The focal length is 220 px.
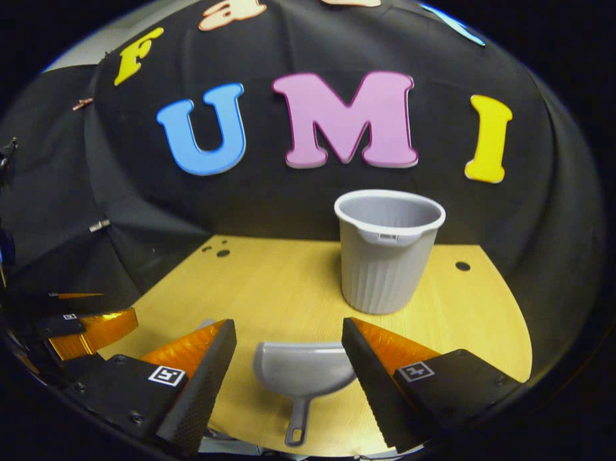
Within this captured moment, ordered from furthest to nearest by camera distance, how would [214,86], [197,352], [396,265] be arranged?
[214,86] > [396,265] > [197,352]

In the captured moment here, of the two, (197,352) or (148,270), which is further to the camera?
(148,270)

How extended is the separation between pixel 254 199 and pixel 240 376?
55.8 centimetres

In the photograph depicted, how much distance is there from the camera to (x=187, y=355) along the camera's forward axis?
80mm

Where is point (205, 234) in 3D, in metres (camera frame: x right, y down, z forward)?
(-0.412, 0.016, 0.797)

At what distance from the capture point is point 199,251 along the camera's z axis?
28.74 inches

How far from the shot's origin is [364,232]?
1.097 feet

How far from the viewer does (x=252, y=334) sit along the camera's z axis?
1.288 ft

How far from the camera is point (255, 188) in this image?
62.8 cm

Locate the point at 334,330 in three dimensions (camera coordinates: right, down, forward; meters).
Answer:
(0.060, 0.234, 0.397)

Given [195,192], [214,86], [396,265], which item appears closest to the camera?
[396,265]

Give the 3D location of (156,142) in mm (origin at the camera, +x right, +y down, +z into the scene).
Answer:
(-504, -349, 534)

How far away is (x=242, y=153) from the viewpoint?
1.815 feet

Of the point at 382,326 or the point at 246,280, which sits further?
the point at 246,280

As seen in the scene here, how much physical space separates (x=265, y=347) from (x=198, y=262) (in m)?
0.444

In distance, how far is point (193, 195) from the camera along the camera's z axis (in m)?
0.671

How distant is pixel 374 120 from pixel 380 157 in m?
0.108

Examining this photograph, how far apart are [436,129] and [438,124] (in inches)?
0.74

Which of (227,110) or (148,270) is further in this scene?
(148,270)

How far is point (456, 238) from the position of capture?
60.3 cm

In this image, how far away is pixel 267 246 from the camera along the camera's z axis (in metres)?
0.729

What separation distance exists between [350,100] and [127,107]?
2.506 feet

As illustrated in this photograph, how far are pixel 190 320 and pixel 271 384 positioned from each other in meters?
0.272
